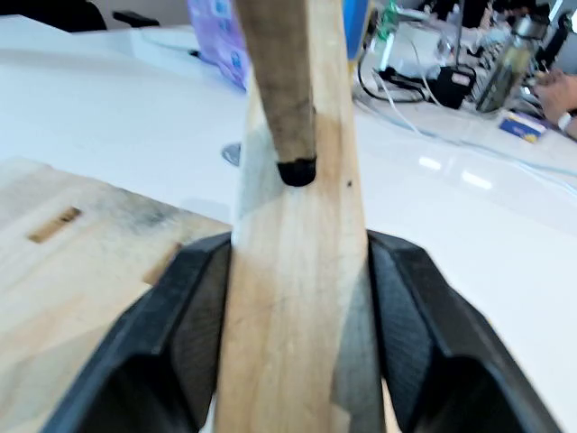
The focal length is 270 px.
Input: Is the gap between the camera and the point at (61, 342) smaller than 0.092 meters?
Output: no
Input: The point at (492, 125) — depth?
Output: About 0.585 meters.
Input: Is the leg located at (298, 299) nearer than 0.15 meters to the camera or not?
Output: yes
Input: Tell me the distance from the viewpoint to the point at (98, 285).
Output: About 0.158 meters from the camera.
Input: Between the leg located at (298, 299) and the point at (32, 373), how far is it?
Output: It's about 0.134 meters.
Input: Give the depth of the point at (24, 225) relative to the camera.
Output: 0.185 meters or so.
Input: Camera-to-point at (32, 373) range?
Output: The camera is 0.121 meters from the point at (32, 373).
